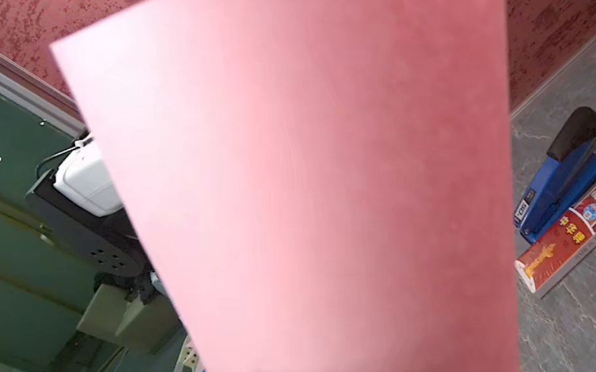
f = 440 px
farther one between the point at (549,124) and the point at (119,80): The point at (549,124)
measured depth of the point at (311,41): 6.3 centimetres
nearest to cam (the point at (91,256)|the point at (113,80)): The point at (113,80)
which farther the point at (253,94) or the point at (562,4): The point at (562,4)
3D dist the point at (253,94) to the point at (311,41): 1.2 centimetres
